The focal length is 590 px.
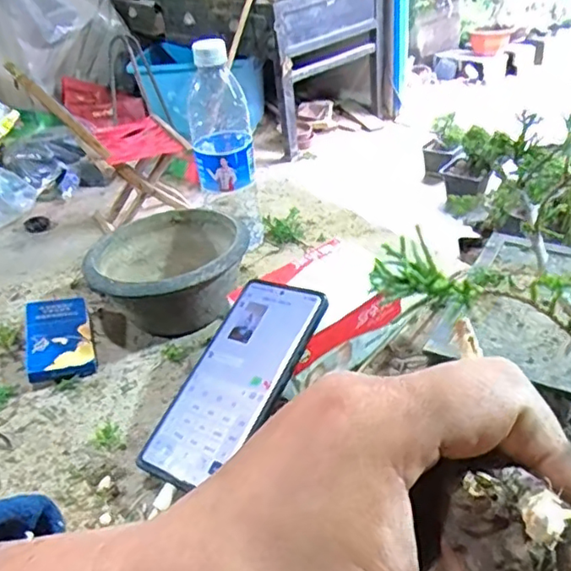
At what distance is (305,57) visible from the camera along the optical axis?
214.8 cm

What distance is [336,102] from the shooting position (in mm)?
2552

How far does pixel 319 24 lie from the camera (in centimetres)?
210.0

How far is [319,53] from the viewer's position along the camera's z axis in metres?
2.168

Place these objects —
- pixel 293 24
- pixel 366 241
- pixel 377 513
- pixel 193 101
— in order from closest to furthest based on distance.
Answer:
pixel 377 513
pixel 193 101
pixel 366 241
pixel 293 24

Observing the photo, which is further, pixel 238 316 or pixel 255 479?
pixel 238 316

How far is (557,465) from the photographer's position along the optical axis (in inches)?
6.44

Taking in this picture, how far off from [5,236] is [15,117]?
0.456 m

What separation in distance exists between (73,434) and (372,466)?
38.1 centimetres

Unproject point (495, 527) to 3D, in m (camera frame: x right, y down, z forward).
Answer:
(0.055, 0.063, 0.156)

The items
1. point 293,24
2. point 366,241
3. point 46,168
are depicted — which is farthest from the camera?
point 46,168

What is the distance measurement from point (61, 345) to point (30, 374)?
3.9 cm

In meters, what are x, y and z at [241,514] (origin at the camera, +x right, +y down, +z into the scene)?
(-0.012, 0.060, 0.154)

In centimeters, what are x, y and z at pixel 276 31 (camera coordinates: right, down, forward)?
(-2.9, -83.8, 196.2)

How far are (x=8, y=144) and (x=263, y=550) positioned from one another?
2475 mm

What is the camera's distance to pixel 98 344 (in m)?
0.561

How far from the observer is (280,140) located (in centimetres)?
239.1

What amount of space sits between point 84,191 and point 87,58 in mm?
594

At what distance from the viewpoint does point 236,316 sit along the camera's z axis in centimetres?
46.3

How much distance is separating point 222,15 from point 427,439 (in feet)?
7.184

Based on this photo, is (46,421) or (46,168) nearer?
(46,421)

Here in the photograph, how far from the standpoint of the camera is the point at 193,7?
2.133m
